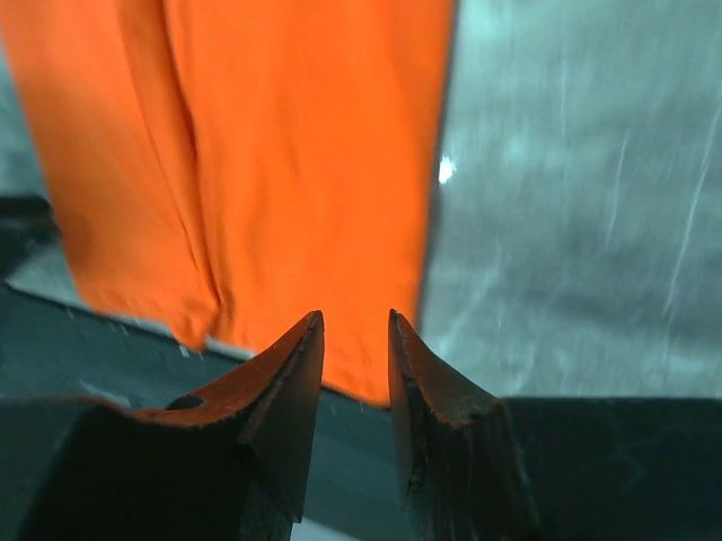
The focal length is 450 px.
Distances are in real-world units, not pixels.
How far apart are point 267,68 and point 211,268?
0.103 m

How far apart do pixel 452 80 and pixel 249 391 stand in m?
0.124

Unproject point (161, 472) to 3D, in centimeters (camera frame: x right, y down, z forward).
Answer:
(-2.1, 2.0, 4.4)

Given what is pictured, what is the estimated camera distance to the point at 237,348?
0.258 meters

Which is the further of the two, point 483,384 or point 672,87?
point 483,384

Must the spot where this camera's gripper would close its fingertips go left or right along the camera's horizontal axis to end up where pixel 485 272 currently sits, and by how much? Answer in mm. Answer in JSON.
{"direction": "right", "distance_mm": 52}

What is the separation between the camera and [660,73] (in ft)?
0.428

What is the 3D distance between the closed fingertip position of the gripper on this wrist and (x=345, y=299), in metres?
0.059

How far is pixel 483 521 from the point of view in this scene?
37 mm

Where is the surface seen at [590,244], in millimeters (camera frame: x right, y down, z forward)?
(79, -9, 158)

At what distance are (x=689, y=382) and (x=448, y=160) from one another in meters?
0.123

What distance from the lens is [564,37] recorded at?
136 millimetres

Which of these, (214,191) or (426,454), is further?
(214,191)

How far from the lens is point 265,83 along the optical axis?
7.08 inches

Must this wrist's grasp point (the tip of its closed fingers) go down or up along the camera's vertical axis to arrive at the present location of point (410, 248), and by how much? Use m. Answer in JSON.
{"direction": "up", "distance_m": 0.027}

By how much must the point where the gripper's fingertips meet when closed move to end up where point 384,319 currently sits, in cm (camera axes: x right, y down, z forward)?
(1.2, 0.5, 5.4)

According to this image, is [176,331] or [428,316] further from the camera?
[176,331]

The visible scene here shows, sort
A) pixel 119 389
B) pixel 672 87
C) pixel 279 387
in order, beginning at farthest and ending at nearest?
1. pixel 119 389
2. pixel 672 87
3. pixel 279 387

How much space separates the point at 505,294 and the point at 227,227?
5.19 inches

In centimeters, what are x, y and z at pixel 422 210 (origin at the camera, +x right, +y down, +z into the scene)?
(2.1, -2.3, 17.5)

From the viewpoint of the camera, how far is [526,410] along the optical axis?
0.034 metres

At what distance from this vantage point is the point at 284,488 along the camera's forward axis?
0.086 m

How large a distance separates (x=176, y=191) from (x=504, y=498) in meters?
0.211

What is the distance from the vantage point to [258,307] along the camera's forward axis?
0.230 meters

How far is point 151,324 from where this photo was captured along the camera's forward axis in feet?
0.930

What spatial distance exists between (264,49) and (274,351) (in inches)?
4.99

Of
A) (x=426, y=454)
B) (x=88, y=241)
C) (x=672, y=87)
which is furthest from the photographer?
(x=88, y=241)
